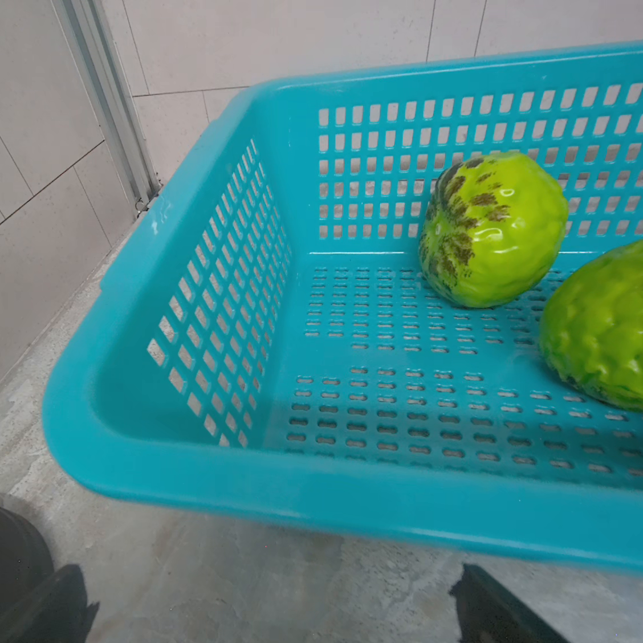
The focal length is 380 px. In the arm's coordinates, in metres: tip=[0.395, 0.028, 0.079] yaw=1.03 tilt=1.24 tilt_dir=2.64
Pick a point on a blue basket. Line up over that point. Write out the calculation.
Blue basket: at (271, 381)
Where the gripper would land: (272, 575)
Gap right in the image ≈ -0.007 m
Gap up in the image ≈ 0.108 m
Image right, in the arm's axes = (cos(yaw), sin(yaw)) = (cos(1.03), sin(1.03)) = (0.515, 0.857)
Image up, in the arm's axes = (-sin(yaw), cos(yaw)) = (-0.857, 0.515)
Move = gap right × image right + gap up × image up = -0.007 × (0.515, 0.857) + 0.108 × (-0.857, 0.515) = (-0.096, 0.050) m
Target = tip + move = (0.395, 0.028) + (-0.096, 0.050) = (0.299, 0.078) m
Length of the move = √((-0.096)² + 0.050²) = 0.108 m
Already lined up (within 0.02 m)? 0.108 ≥ 0.02, so no
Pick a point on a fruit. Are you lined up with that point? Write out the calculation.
Fruit: at (499, 207)
Where the gripper would land: (272, 575)
Gap right in the image ≈ 0.113 m
Gap up in the image ≈ 0.150 m
Image right, in the arm's axes = (cos(yaw), sin(yaw)) = (cos(1.03), sin(1.03)) = (0.515, 0.857)
Image up, in the arm's axes = (-sin(yaw), cos(yaw)) = (-0.857, 0.515)
Move = gap right × image right + gap up × image up = 0.113 × (0.515, 0.857) + 0.150 × (-0.857, 0.515) = (-0.070, 0.174) m
Target = tip + move = (0.395, 0.028) + (-0.070, 0.174) = (0.325, 0.202) m
Length of the move = √((-0.070)² + 0.174²) = 0.188 m
Lined up (within 0.02 m)? 0.188 ≥ 0.02, so no
